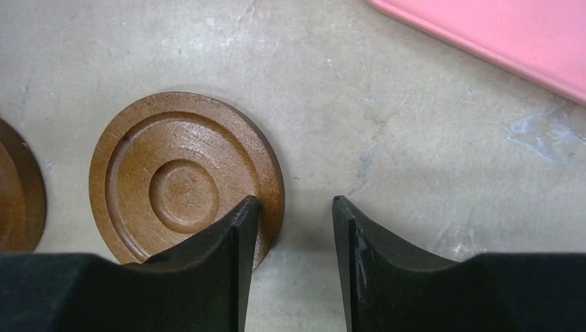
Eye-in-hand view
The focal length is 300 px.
Query: In image terms, is the pink tray located at [524, 34] left of the end effector? (Y/N)
Result: N
Query: The distance from the gripper fingertips to the brown saucer located at [184, 158] is what? Reply in plain English.
Result: Approximately 6.2cm.
Query: What is the projected distance from the fingertips to the pink tray located at [524, 34] along the approach direction? Reply in plain English.
Result: 4.4cm from the fingertips.
